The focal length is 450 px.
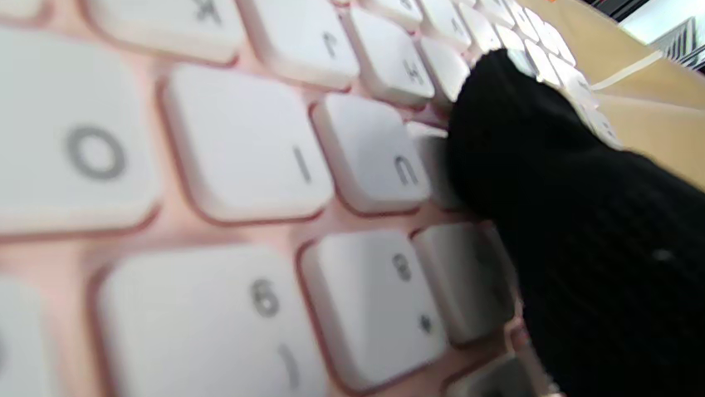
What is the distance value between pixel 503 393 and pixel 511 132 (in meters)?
0.049

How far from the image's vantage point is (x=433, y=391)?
7.2 centimetres

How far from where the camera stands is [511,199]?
3.12 inches

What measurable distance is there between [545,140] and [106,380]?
2.96 inches

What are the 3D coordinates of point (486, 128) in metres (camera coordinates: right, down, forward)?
(0.026, -0.013, 0.088)

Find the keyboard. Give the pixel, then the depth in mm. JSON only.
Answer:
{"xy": [203, 214], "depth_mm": 59}

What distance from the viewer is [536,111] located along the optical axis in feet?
0.271

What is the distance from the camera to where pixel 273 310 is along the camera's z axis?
0.059 metres

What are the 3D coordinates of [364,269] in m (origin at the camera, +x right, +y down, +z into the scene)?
(0.002, 0.011, 0.071)

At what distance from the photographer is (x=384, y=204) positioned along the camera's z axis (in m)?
0.079

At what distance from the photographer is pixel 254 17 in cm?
8.0

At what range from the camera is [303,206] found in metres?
0.069

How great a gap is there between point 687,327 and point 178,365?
6.2 centimetres

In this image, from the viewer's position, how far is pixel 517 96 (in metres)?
0.086
